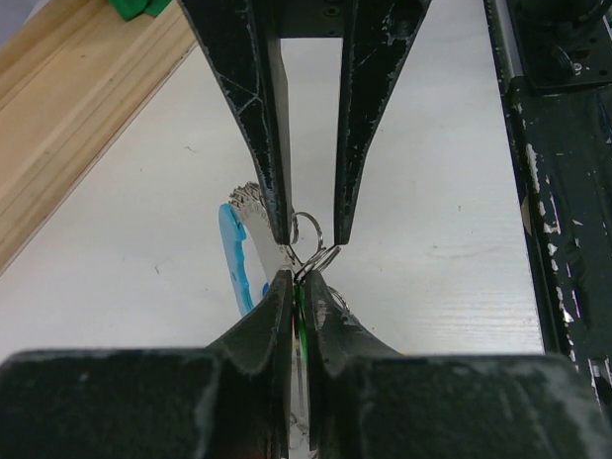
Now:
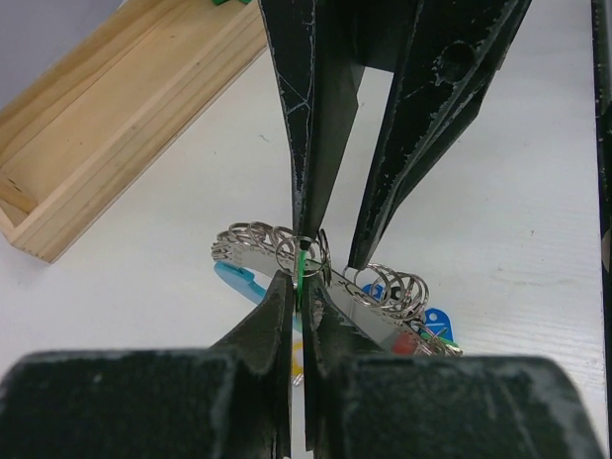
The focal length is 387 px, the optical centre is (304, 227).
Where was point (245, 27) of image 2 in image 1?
[158, 38]
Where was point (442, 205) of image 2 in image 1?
[373, 193]
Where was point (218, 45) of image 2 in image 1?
[130, 59]
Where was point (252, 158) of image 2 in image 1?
[180, 171]
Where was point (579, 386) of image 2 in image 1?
[519, 345]
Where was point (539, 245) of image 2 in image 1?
[467, 219]
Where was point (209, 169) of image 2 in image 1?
[136, 187]
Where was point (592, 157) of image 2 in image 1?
[502, 132]
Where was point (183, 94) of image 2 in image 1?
[99, 113]
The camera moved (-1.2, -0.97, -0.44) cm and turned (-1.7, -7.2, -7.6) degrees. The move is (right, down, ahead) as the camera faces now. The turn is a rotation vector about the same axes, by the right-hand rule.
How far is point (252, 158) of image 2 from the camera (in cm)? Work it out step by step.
Same point in image 1: (180, 171)
Lens distortion: small
Without the rotation = (180, 171) rotated by (1.7, 7.2, 7.6) degrees = (240, 149)
Shift in x = 240 - 252 = -12 px
Pixels from centre = 240 - 304 = -64 px
Depth = (focal length * move right - pixels from centre * move ahead) / shift = (387 * (-1.2) - (-64) * (-0.44)) / (-12) = (-464.4 - 28.16) / (-12) = -492.56 / (-12) = 41.0 cm
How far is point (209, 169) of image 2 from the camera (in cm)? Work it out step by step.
Same point in image 1: (136, 187)
Lens distortion: small
Without the rotation = (136, 187) rotated by (1.7, 7.2, 7.6) degrees = (197, 159)
Shift in x = 197 - 209 = -12 px
Pixels from centre = 197 - 304 = -107 px
Depth = (focal length * move right - pixels from centre * move ahead) / shift = (387 * (-1.2) - (-107) * (-0.44)) / (-12) = (-464.4 - 47.08) / (-12) = -511.48 / (-12) = 42.6 cm
